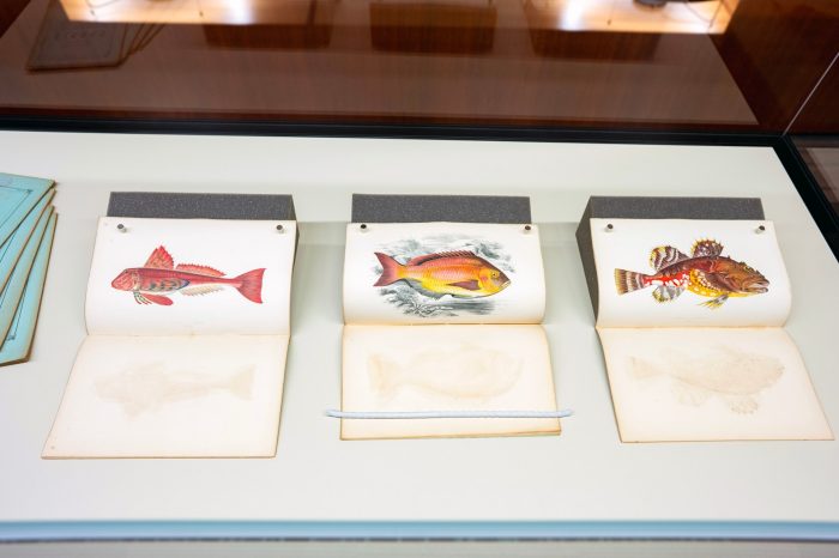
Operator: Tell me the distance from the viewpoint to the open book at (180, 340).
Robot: That's 99.1 centimetres.
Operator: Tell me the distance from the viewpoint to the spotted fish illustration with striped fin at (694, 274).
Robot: That's 103.3 centimetres.
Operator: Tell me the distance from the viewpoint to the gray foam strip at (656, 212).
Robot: That's 108.8 centimetres.
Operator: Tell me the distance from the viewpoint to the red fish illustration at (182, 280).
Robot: That's 100.2 centimetres.
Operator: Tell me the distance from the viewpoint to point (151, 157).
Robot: That's 120.8 centimetres.
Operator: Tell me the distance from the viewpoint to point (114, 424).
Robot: That's 92.7 centimetres.
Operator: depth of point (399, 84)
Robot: Roughly 122.0 centimetres from the viewpoint.
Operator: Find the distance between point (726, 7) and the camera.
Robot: The depth is 117.3 centimetres.
